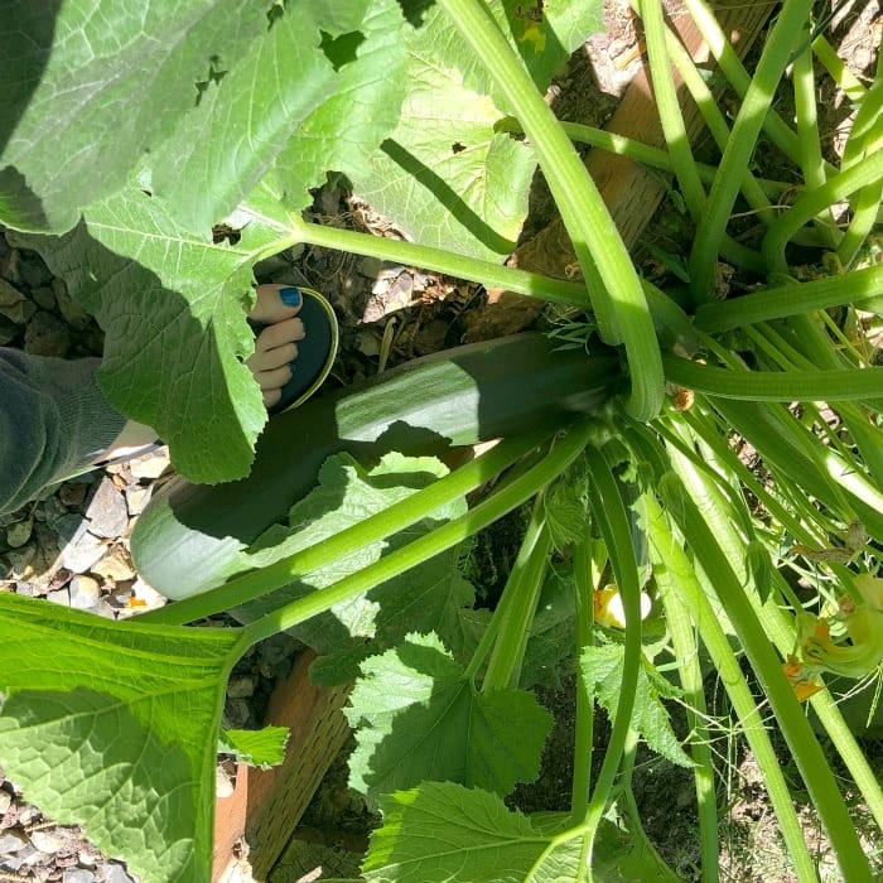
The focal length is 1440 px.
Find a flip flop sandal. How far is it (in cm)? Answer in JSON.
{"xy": [310, 351], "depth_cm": 127.2}
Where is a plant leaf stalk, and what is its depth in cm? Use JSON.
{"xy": [350, 536], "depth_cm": 98.0}
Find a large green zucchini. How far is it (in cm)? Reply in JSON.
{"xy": [366, 432], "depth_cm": 116.0}
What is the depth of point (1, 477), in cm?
110.1
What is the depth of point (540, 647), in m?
1.21
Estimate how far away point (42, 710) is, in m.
0.83
